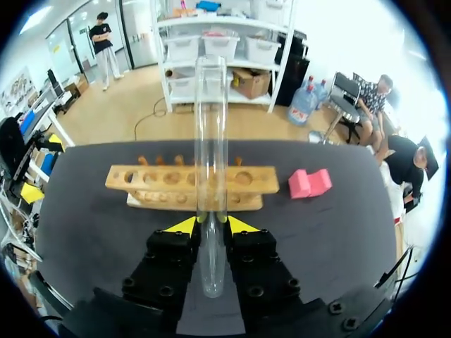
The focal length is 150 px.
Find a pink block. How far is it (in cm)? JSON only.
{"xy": [298, 182], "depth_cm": 24.0}
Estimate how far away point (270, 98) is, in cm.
149.2
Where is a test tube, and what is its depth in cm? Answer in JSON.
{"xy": [210, 109], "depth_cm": 8.8}
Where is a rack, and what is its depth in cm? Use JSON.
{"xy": [235, 98], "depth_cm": 143.0}
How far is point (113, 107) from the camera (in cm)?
167.5
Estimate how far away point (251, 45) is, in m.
0.92
